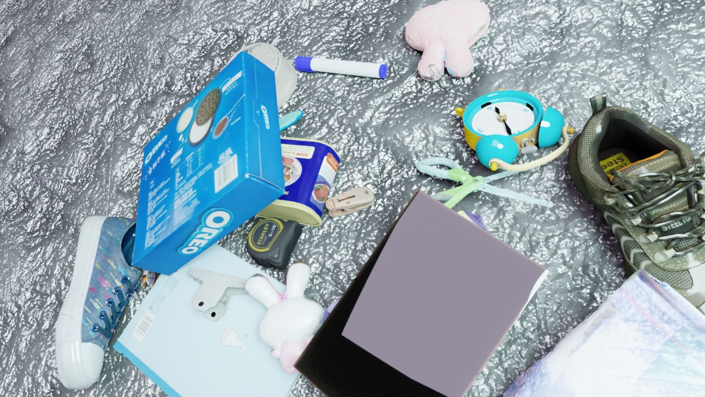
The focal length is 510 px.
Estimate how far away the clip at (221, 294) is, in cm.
61.4
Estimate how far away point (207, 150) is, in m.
0.607
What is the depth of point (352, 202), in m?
0.596
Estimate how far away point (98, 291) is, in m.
0.622
